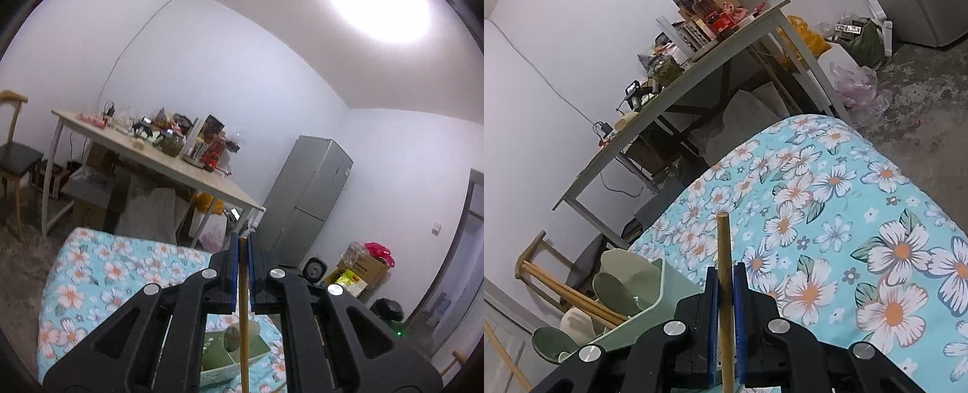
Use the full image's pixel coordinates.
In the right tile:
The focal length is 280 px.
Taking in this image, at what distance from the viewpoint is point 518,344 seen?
1.115 metres

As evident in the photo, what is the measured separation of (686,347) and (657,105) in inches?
33.88

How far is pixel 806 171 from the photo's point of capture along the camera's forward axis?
1.335 feet

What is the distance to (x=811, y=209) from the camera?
34.5 centimetres

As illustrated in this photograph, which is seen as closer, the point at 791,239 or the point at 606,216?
the point at 791,239

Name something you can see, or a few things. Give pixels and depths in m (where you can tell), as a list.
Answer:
- utensil holder (638, 306)
- cluttered table (682, 91): 0.818 m
- covered table (883, 226): 0.254 m

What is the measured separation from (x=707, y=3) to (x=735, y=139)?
0.693 m

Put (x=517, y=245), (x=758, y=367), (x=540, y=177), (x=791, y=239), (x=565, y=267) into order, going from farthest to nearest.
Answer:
(x=540, y=177) > (x=565, y=267) > (x=517, y=245) > (x=791, y=239) > (x=758, y=367)

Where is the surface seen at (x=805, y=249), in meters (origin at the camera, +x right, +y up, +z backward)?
(0.094, -0.062, -0.313)

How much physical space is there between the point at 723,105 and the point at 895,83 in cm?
111.3

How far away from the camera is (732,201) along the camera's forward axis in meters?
0.510

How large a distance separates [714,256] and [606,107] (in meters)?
2.233

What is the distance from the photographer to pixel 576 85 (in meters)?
2.069

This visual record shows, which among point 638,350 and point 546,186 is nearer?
point 638,350

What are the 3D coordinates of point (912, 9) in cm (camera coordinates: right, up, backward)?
(117.5, 119.5, -112.4)

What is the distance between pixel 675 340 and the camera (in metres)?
0.070

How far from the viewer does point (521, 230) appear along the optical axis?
4.272ft

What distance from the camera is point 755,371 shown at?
6.3 cm
